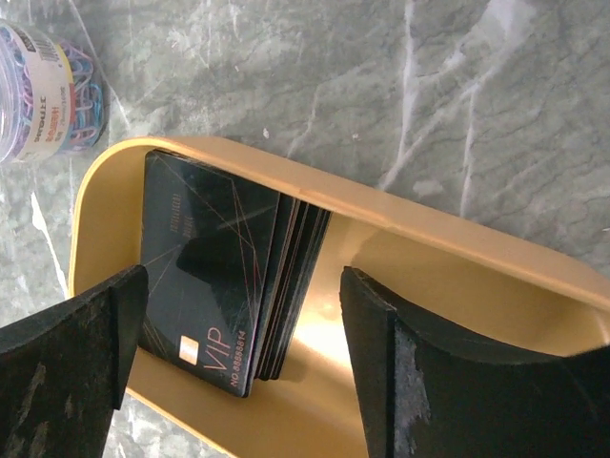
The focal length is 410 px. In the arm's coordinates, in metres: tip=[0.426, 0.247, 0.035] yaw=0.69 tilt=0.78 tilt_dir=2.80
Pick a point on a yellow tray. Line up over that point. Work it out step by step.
Yellow tray: pixel (494, 281)
Going straight down, the gripper lands at: (243, 278)
Gap right in the picture: about 0.081 m
Gap up in the picture: about 0.005 m
Picture right, in the arm's axes = (cos(yaw), sin(yaw)) = (cos(0.69), sin(0.69)) = (0.771, 0.637)
Picture up, in the arm's axes = (-sin(yaw), cos(yaw)) = (-0.637, 0.771)
Move = gap right * picture right + gap up * picture up = 0.081 * (0.771, 0.637) + 0.005 * (-0.637, 0.771) = (0.059, 0.055) m
New position = tip + move = (0.426, 0.247) + (0.059, 0.055) = (0.485, 0.302) m
Length of the move = sqrt(0.059^2 + 0.055^2) = 0.081 m
Lined up before moving (within 0.02 m)? 0.081 >= 0.02, so no
